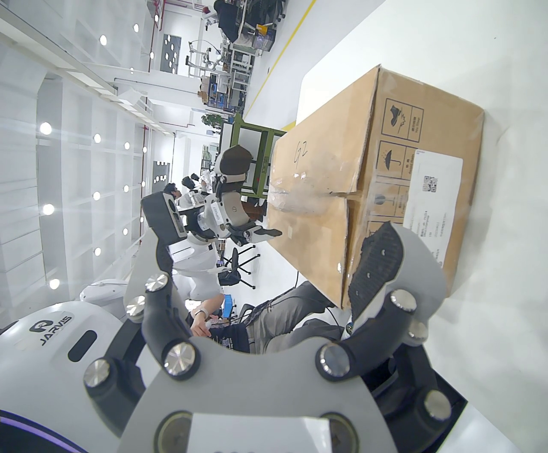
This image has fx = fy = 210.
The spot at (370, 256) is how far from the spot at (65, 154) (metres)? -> It's about 6.223m.
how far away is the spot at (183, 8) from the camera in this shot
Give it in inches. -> It's about 208.0in away.
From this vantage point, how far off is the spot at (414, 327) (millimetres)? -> The depth is 68mm.
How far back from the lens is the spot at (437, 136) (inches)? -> It's roughly 8.1in from the lens.
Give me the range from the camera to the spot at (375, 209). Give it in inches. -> Looks like 8.0in.
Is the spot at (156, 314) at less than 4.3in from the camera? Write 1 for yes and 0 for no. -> 1
